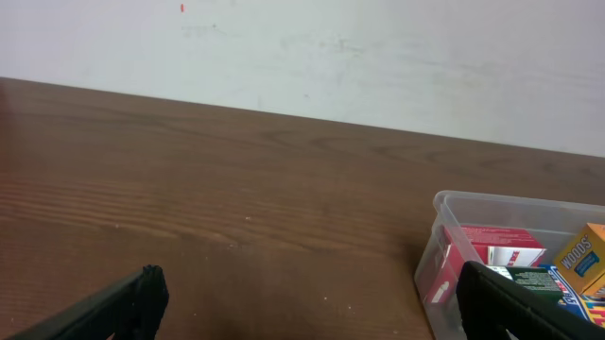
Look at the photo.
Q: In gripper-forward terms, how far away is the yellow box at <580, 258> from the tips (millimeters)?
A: 149 mm
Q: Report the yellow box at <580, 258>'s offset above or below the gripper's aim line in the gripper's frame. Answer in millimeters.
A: 126 mm down
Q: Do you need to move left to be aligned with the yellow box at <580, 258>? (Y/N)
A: N
